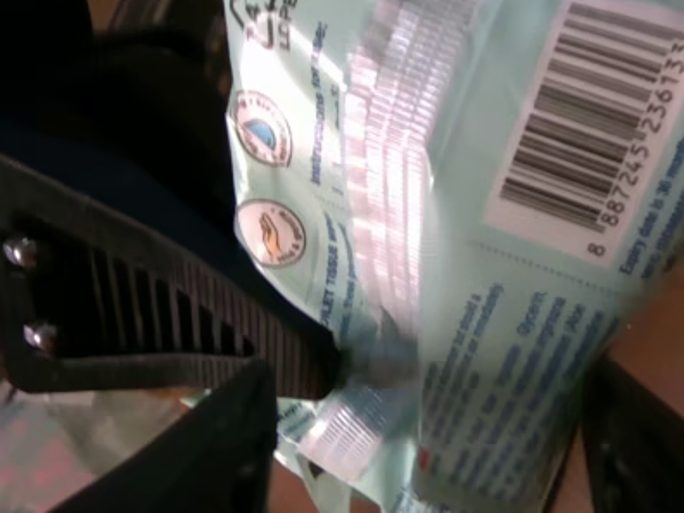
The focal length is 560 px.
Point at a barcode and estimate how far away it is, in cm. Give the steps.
Location: (614, 82)
Opposite edges: (550, 246), (643, 4)
Size in the image = √((643 - 550)² + (246 - 4)²) = 259 px
True size ≈ 3.3 cm
Distance from the camera = focal length × true size / size in the image = 560 × 3.3 / 259 = 7.1 cm
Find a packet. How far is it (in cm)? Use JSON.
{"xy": [536, 64], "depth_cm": 7.2}
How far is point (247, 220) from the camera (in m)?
0.099
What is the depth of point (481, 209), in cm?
7.8
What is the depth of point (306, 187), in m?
0.091
